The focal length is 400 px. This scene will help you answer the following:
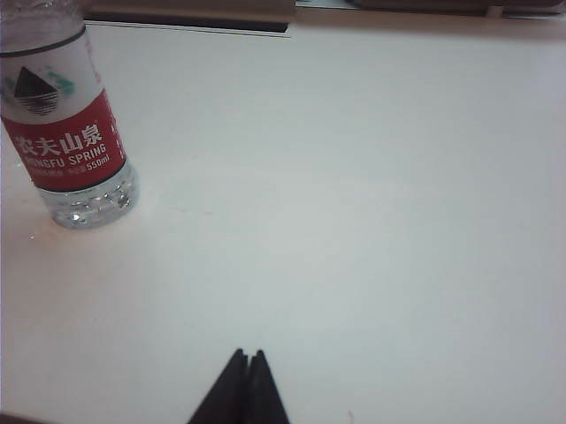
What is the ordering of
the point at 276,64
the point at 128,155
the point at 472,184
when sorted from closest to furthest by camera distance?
1. the point at 472,184
2. the point at 128,155
3. the point at 276,64

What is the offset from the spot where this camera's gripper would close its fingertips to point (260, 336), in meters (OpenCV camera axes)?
(-0.006, 0.033, 0.129)

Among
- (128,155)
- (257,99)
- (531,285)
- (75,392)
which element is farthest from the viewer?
(257,99)

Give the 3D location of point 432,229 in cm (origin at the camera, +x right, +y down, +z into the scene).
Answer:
(10.4, 1.3, 28.9)

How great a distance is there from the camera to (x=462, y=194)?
0.318 meters

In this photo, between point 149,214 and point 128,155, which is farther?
point 128,155

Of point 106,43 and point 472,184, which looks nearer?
point 472,184

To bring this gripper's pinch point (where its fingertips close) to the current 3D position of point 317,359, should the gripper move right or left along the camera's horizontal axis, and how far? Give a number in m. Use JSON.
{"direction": "right", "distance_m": 0.025}

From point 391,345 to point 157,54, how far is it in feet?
1.617

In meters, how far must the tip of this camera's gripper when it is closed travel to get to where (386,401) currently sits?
0.130

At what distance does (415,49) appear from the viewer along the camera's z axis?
0.561 metres

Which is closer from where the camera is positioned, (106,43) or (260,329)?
(260,329)

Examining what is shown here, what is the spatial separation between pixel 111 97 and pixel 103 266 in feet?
0.850

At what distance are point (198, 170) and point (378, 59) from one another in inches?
12.56

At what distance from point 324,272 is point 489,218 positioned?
13.5cm

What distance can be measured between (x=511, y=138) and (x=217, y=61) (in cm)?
36.0

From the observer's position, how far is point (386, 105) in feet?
1.422

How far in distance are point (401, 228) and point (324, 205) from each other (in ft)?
0.197

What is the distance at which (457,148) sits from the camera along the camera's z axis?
0.369m

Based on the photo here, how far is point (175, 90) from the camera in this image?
1.518ft

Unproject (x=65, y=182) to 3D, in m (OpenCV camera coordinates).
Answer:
(-0.138, -0.018, 0.250)

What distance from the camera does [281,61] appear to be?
0.528 m

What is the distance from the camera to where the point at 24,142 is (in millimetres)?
233

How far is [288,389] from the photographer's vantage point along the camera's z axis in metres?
0.202

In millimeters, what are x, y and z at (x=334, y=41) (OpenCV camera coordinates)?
(68, -247, 587)

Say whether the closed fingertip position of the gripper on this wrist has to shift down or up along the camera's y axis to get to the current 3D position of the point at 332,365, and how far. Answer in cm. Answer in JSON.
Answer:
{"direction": "down", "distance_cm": 4.4}

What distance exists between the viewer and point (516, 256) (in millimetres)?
269
